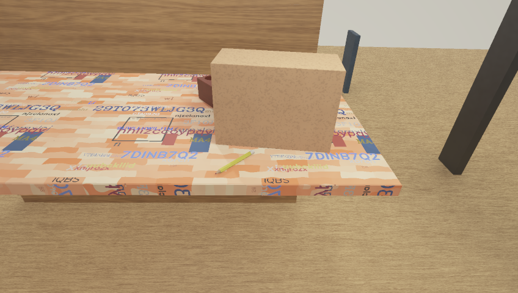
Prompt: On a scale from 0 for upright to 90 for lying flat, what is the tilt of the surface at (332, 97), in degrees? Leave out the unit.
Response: 0

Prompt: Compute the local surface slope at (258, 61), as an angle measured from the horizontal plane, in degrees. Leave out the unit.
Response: 0

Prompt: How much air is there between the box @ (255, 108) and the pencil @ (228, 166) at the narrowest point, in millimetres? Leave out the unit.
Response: 20

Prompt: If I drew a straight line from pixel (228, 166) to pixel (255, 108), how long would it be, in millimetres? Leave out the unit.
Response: 129

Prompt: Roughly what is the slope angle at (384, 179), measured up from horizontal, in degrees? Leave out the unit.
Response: 0

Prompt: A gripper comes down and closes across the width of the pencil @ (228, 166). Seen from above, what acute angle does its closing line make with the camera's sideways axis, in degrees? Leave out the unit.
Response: 41

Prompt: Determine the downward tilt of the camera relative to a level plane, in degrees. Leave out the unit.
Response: 33

